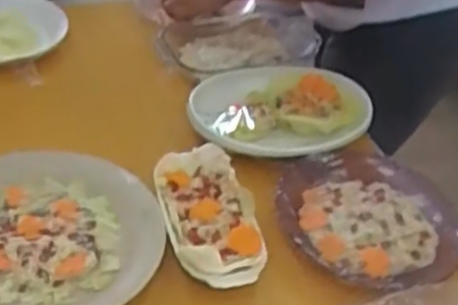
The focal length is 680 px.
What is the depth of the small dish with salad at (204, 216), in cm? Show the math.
Edges: (193, 148), (232, 288)
Actual span ≈ 16.0 cm
Span in pixels = √((232 - 193)² + (288 - 148)²) = 145 px
Depth = focal length × actual span / span in pixels = 680 × 16.0 / 145 = 75.0 cm
